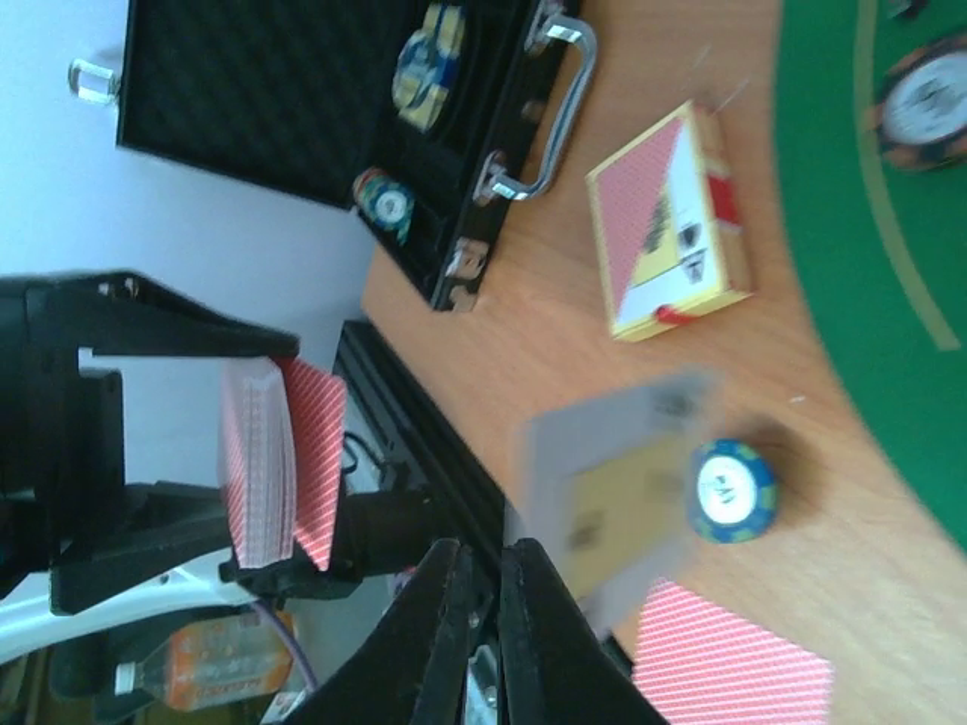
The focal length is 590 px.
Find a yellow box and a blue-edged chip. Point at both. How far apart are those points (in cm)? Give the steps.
Yellow box: pixel (673, 263), depth ≈ 26.0 cm
Blue-edged chip: pixel (733, 499), depth ≈ 22.8 cm
Offset in the image plane ≈ 9.7 cm
Depth offset = 26.0 - 22.8 = 3.2 cm
Distance = √(offset in the image plane² + depth offset²) = √(9.7² + 3.2²) = 10.2 cm
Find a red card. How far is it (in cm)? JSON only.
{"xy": [710, 668], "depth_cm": 25.4}
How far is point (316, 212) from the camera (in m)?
0.611
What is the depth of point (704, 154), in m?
0.256
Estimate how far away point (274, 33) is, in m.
0.489
